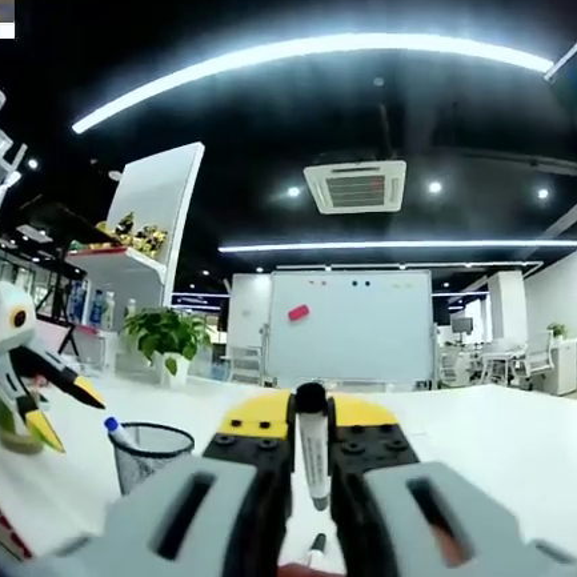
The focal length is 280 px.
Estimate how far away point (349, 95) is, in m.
2.278
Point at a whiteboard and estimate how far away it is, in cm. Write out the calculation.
Position in the image: (368, 327)
Opposite edges: (268, 329), (432, 324)
Size in pixels = √((432 - 268)² + (329 - 324)²) = 164 px
Real size ≈ 88.0 cm
Distance = focal length × real size / size in pixels = 280 × 88.0 / 164 = 150.2 cm
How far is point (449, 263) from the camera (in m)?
5.437
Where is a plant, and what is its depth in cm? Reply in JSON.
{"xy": [163, 332], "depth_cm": 88.9}
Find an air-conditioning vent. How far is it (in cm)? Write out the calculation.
Position in the image: (356, 187)
Opposite edges: (310, 189), (402, 185)
Size in pixels = √((402 - 310)² + (189 - 185)²) = 92 px
Real size ≈ 92.4 cm
Distance = focal length × real size / size in pixels = 280 × 92.4 / 92 = 281.2 cm
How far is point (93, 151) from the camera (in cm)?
264.8
